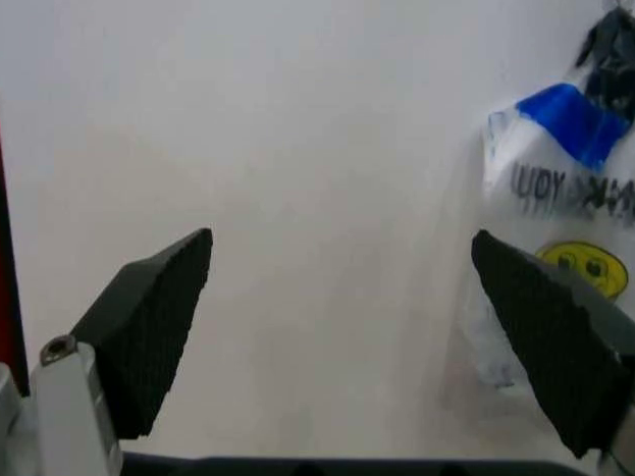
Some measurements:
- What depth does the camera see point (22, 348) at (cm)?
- 51.2 cm.
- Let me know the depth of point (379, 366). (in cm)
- 51.7 cm.
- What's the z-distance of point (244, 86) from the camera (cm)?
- 42.8 cm.
